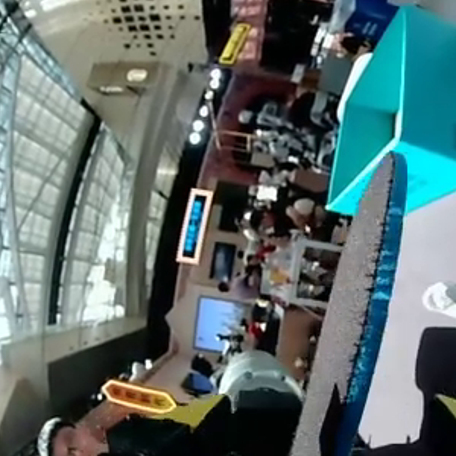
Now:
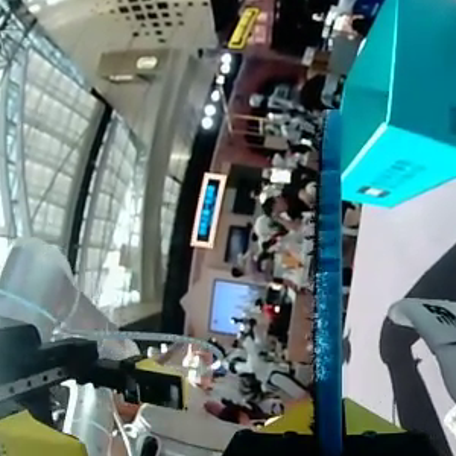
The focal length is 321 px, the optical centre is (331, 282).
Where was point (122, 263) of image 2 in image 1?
[107, 278]
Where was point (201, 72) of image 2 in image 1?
[190, 87]
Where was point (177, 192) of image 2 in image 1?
[162, 207]
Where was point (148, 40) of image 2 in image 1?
[139, 52]
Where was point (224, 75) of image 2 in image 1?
[213, 90]
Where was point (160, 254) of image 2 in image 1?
[145, 270]
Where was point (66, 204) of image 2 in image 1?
[52, 215]
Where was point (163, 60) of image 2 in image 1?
[153, 73]
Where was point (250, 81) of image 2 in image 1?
[238, 97]
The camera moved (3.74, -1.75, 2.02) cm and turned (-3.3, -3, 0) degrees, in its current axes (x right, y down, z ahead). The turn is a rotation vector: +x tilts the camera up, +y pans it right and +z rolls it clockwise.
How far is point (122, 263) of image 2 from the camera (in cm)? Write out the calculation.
Same point in image 1: (107, 278)
Lens distortion: too large to triangulate
Depth ≈ 556.3 cm
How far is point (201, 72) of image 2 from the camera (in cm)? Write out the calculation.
Same point in image 1: (190, 87)
Lens distortion: too large to triangulate
Depth ≈ 497.2 cm
